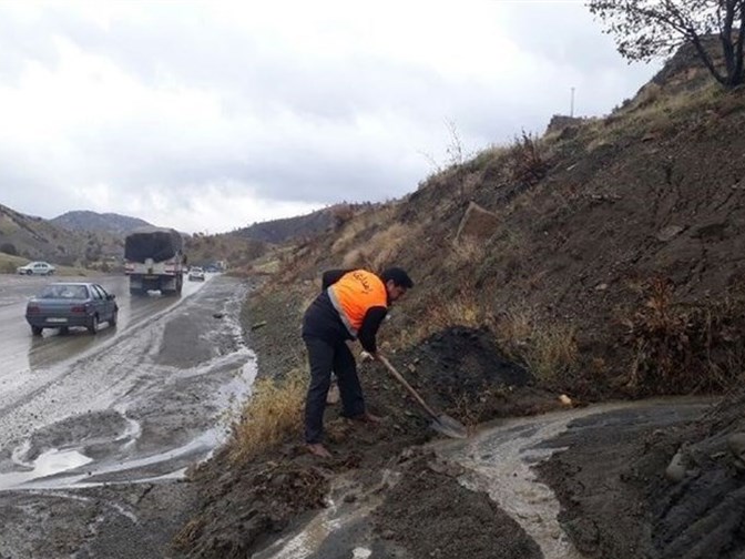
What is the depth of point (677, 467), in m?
4.984
